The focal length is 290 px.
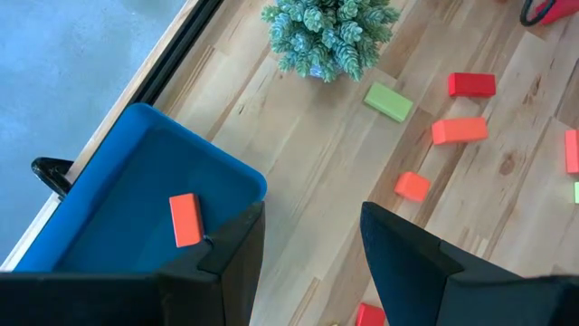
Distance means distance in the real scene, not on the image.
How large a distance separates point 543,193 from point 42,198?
1581mm

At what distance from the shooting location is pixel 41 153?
1202 mm

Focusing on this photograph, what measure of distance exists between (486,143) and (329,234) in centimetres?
26.3

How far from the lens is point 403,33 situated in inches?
17.07

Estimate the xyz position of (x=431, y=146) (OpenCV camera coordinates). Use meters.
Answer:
(0.200, -0.028, 0.416)

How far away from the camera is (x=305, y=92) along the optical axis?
0.415 metres

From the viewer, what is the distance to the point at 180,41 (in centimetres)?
39.8

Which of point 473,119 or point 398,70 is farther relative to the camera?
point 398,70

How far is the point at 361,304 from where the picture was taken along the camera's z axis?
0.385 meters

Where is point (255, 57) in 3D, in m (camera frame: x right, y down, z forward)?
(-0.051, -0.154, 0.417)

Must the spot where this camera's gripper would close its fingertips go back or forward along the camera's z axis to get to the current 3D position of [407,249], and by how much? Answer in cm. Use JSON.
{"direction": "back", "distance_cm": 3.7}

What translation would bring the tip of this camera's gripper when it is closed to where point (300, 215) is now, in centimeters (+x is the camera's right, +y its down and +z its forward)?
(0.2, 4.7, 28.6)

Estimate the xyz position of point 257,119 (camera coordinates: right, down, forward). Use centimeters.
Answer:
(-4.7, -6.3, 40.7)

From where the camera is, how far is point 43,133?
1.213m

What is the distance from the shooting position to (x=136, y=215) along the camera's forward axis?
381mm

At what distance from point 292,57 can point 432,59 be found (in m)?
0.228

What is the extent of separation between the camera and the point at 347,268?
1.280 feet

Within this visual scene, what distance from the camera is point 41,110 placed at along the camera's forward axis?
1.224 metres

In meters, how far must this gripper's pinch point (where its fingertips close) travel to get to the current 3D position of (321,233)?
0.294

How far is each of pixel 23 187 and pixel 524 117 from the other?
1.632 m

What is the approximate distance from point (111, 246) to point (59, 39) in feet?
4.447

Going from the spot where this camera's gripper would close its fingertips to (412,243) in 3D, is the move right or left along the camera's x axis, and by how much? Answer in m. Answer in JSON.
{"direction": "right", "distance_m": 0.020}

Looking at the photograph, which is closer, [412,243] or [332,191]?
[412,243]

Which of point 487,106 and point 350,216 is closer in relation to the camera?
point 350,216

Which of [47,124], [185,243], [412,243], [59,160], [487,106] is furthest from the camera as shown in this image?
[47,124]

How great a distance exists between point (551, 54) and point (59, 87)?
161.1cm

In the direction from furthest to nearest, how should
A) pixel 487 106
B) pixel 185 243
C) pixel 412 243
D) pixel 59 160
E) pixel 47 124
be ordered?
pixel 47 124 > pixel 487 106 > pixel 59 160 > pixel 185 243 > pixel 412 243
